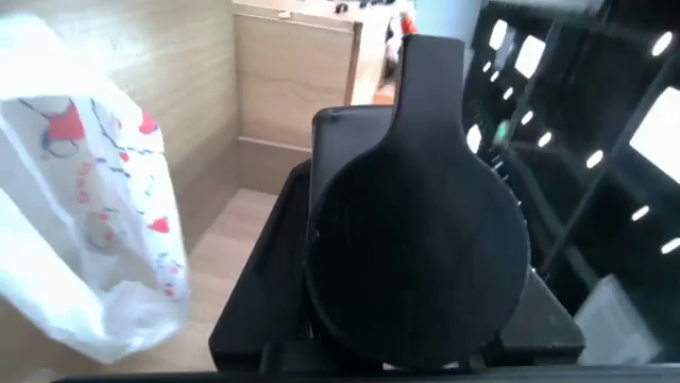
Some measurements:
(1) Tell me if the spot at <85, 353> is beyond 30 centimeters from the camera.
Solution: Yes
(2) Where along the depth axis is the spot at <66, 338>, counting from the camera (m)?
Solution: 0.381 meters
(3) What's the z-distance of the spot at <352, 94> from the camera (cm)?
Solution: 72.7 centimeters
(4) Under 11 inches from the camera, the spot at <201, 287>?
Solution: No
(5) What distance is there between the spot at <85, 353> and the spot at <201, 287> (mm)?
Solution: 159 millimeters
